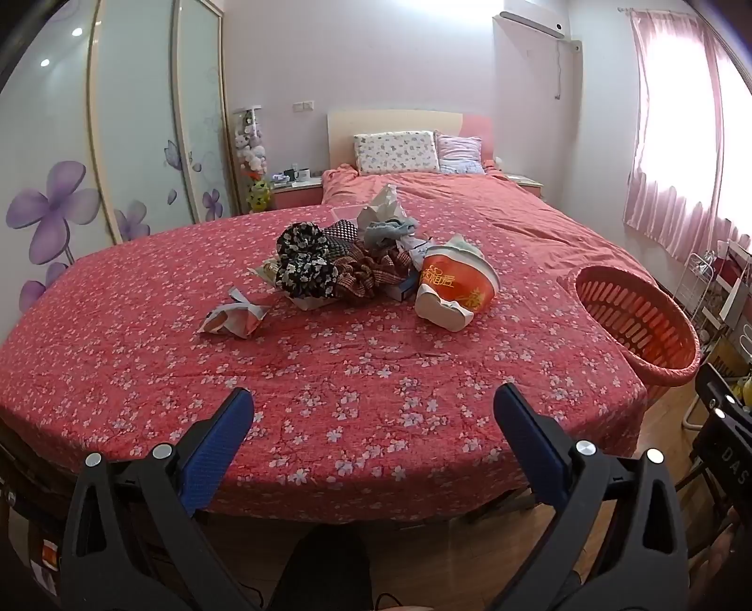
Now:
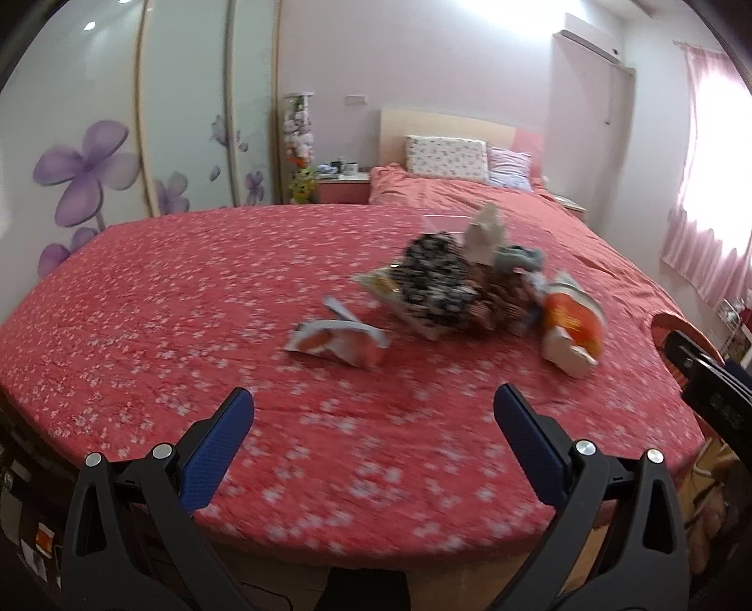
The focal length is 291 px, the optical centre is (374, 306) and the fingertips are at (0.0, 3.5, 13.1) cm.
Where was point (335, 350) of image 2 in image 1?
[228, 327]
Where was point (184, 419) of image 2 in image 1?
[127, 392]
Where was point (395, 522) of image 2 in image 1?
[253, 454]
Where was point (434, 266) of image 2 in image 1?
[300, 248]
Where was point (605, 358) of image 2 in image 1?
[500, 312]
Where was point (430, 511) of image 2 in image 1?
[283, 447]
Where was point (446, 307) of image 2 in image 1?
[298, 279]
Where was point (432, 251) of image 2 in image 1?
[299, 236]
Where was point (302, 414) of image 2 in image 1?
[203, 377]
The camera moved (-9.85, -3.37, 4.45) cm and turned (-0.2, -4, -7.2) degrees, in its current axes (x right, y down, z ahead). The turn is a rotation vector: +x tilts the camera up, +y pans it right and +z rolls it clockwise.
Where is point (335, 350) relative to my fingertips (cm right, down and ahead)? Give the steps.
Same point in image 1: (228, 327)
Lens distortion: too large to triangulate
Estimated depth ≈ 23.7 cm
Right of the camera = (x − centre x) × depth ÷ focal length = (335 − 374) × 23.7 ÷ 291 = -3.2 cm
Down from the camera = (y − centre y) × depth ÷ focal length = (350 − 306) × 23.7 ÷ 291 = 3.6 cm
Offset = (right, down, depth) − fingertips = (-3.2, 3.6, 23.7) − (0.0, 3.5, 13.1) = (-3.2, 0.1, 10.6) cm
Between the fingers? no
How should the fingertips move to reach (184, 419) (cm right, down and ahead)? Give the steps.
Same point in image 1: (127, 392)
Lens distortion: too large to triangulate
Estimated depth ≈ 18.2 cm
Right of the camera ≈ -15.0 cm
Down from the camera ≈ 9.0 cm
Offset = (right, down, depth) − fingertips = (-15.0, 9.0, 18.2) − (0.0, 3.5, 13.1) = (-15.0, 5.5, 5.1) cm
Between the fingers? no
